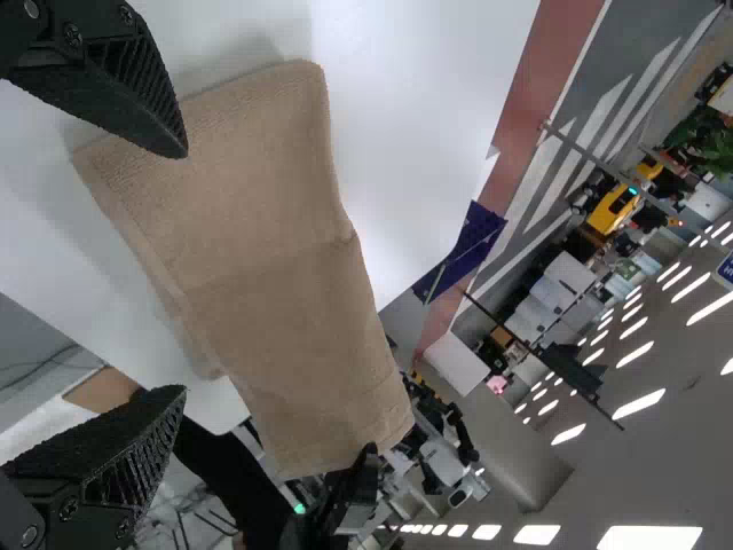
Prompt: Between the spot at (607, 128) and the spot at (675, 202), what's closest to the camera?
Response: The spot at (607, 128)

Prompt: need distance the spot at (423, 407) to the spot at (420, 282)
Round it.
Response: 1.3 metres

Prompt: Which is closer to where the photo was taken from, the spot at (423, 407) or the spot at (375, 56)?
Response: The spot at (375, 56)

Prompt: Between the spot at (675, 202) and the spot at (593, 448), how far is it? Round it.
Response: 5.4 metres

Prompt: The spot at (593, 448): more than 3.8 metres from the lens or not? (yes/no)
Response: Yes

